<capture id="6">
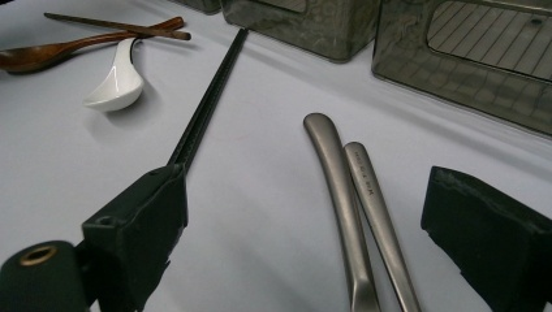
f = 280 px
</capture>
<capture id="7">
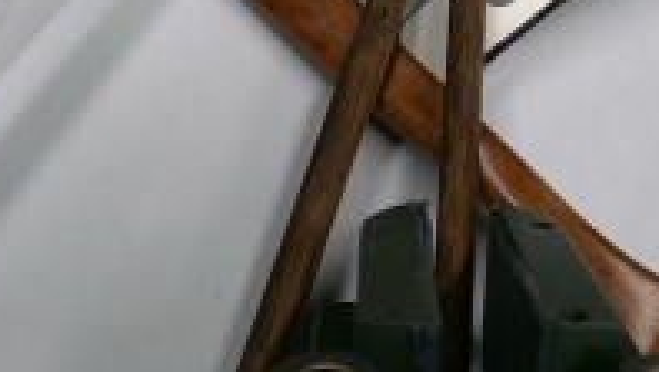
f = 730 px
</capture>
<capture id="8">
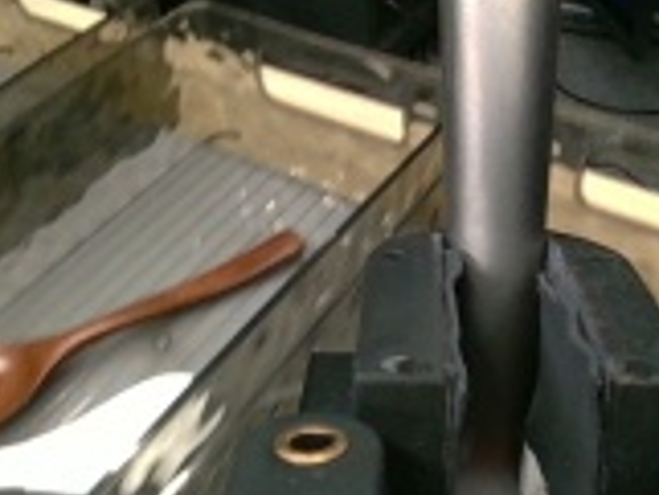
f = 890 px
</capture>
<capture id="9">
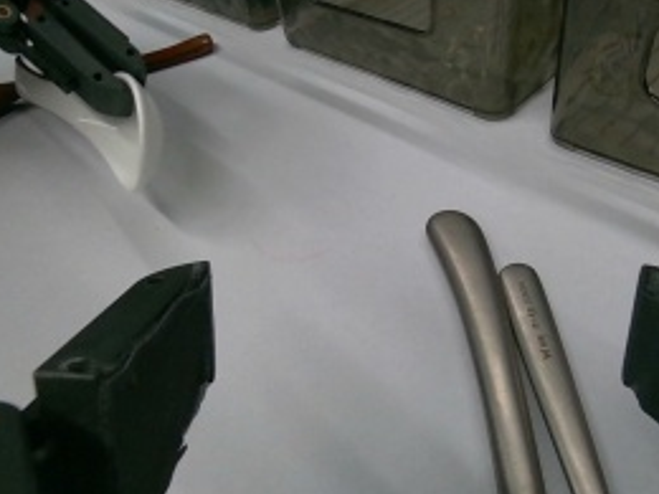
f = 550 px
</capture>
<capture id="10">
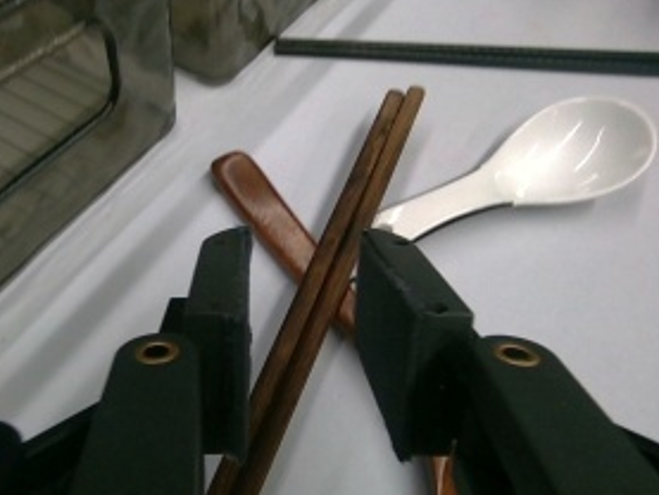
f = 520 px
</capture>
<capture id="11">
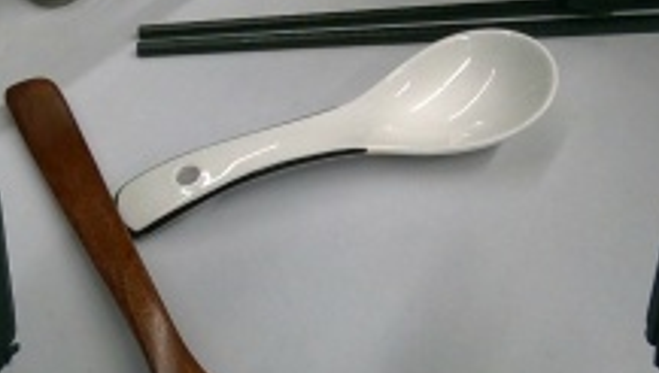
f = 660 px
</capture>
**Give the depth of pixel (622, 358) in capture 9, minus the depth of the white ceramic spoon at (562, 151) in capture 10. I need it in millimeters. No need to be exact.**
-61 millimetres

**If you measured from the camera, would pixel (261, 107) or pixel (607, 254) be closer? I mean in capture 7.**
pixel (607, 254)

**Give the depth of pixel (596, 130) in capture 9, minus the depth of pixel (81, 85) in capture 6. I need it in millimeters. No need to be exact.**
-51 millimetres

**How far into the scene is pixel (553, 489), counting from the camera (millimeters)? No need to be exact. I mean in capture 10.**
53 millimetres

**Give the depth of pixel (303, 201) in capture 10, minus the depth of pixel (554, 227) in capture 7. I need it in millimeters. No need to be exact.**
99 millimetres

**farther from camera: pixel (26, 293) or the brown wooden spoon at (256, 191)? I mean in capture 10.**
the brown wooden spoon at (256, 191)

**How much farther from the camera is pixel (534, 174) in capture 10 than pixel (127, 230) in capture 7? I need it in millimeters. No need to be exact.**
81 millimetres

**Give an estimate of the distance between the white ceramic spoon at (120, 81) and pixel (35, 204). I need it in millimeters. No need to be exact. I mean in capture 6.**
107 millimetres

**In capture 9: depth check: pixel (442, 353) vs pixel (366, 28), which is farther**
pixel (366, 28)

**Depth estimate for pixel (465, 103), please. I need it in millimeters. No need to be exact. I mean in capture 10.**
234 millimetres

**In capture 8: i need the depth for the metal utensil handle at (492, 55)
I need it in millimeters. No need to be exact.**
82 millimetres

